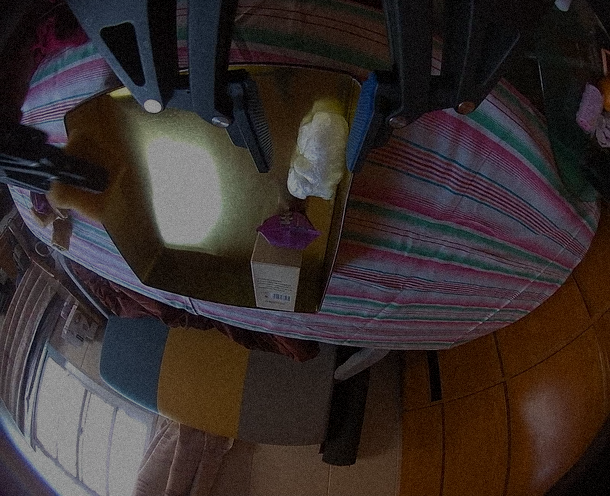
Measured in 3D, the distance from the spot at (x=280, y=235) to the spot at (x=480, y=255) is 28 centimeters.
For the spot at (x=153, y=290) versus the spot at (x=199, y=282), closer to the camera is the spot at (x=199, y=282).
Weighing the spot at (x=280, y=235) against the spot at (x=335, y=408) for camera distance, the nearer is the spot at (x=280, y=235).
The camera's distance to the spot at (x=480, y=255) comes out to 27 centimeters.
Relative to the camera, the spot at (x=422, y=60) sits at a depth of 5 centimeters.
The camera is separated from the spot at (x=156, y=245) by 30 centimeters.
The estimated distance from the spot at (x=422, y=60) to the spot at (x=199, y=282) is 34 centimeters.
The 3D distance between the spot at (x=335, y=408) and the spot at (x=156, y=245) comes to 102 centimeters.
